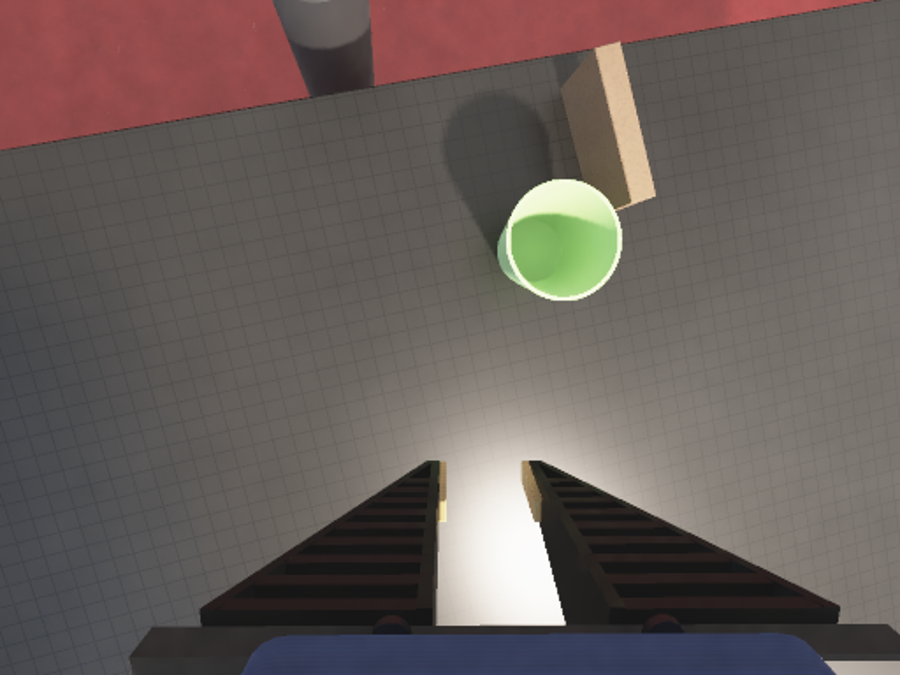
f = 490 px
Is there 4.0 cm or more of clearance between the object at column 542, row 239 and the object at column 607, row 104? No.
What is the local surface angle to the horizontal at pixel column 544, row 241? 0°.
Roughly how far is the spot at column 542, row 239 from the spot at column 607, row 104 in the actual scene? 12.2 cm.
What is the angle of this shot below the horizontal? 81°.
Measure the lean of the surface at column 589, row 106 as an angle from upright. 0°.
